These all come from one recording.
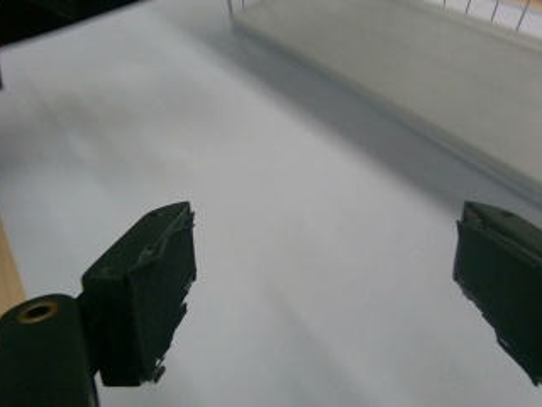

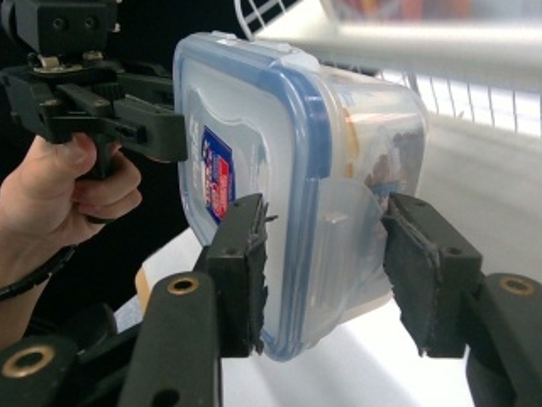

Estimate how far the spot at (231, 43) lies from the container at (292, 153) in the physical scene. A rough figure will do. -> 70 millimetres
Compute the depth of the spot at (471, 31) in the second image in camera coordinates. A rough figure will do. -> 150 millimetres
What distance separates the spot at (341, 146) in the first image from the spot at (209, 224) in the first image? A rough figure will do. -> 111 millimetres
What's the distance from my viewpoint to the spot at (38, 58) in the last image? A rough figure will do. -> 215 millimetres
